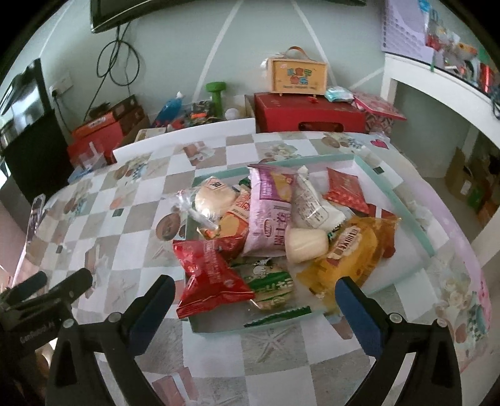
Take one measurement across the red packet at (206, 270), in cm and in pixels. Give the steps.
Physical size ≈ 6.1 cm
Edge pixels: (198, 240), (217, 307)
Size in pixels = sqrt((217 - 198)^2 + (307 - 240)^2) = 70 px
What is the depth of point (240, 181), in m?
0.265
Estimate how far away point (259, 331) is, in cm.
16.8
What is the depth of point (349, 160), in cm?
31.2
